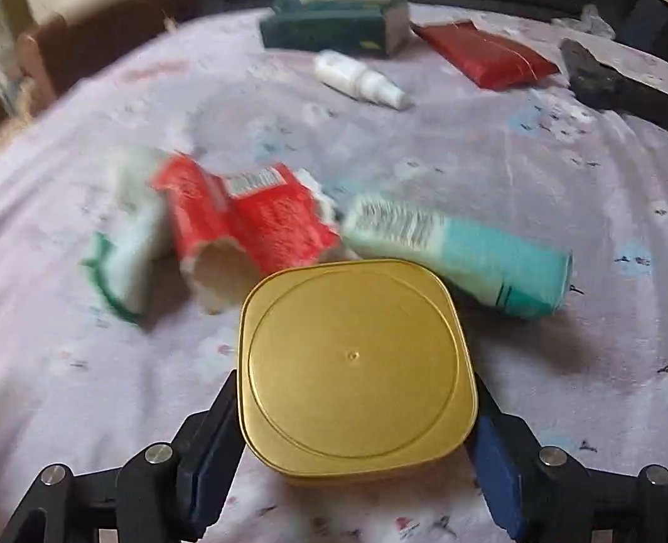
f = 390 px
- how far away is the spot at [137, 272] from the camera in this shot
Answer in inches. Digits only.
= 6.1
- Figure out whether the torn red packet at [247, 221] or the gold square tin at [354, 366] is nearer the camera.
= gold square tin
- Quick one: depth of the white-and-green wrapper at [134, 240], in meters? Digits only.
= 0.159
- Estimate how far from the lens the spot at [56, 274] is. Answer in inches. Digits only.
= 7.8
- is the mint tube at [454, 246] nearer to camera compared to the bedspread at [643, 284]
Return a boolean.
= true
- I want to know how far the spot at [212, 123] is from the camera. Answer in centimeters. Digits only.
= 28.6
